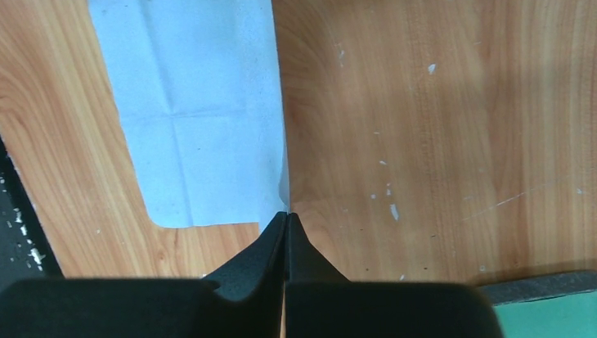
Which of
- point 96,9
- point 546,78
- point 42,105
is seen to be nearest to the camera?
point 546,78

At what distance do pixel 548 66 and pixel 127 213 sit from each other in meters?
0.223

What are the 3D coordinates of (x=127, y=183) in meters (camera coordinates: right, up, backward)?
(-0.096, -0.008, -0.198)

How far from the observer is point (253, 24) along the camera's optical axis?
0.161 meters

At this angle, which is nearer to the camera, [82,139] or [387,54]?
[387,54]

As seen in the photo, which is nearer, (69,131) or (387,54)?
(387,54)

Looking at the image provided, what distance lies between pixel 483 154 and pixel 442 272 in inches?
2.56

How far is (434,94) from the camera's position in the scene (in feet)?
0.516

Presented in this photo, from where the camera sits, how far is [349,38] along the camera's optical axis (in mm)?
156

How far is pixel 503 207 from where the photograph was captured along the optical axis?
167 mm

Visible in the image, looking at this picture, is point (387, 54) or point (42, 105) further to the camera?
point (42, 105)

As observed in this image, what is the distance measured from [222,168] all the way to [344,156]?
64 mm

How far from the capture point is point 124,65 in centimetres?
17.7

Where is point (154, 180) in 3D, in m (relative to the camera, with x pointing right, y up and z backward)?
(-0.079, -0.006, -0.193)

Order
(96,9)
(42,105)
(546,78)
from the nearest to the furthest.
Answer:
(546,78) → (96,9) → (42,105)

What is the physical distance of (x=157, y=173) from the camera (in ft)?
0.629

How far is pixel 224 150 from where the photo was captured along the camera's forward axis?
0.181 metres

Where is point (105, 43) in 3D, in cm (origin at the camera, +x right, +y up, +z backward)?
(-9.6, 6.2, -17.5)

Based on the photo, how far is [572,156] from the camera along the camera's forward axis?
0.509 feet

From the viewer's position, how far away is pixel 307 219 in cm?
18.6

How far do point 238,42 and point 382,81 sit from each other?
69 mm

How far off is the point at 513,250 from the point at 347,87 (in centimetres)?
11.5

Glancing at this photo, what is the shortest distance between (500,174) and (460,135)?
0.089ft
